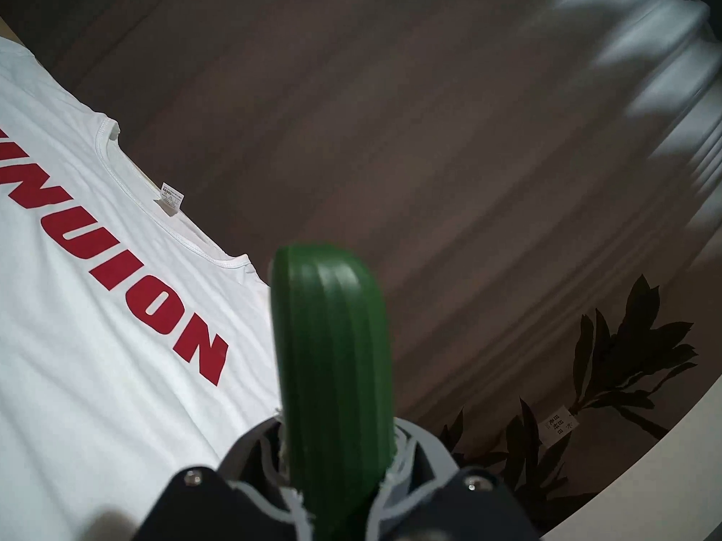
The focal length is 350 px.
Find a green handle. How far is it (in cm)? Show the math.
Pixel: (327, 302)
Edge pixels: (283, 421), (393, 410)
Size in the image = sqrt((393 - 283)^2 + (421 - 410)^2) = 111 px
Real size ≈ 2.8 cm
Distance from the camera = focal length * real size / size in the image = 350 * 2.8 / 111 = 8.8 cm
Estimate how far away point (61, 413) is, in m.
0.120
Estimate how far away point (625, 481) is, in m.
0.571
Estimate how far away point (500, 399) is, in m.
1.313
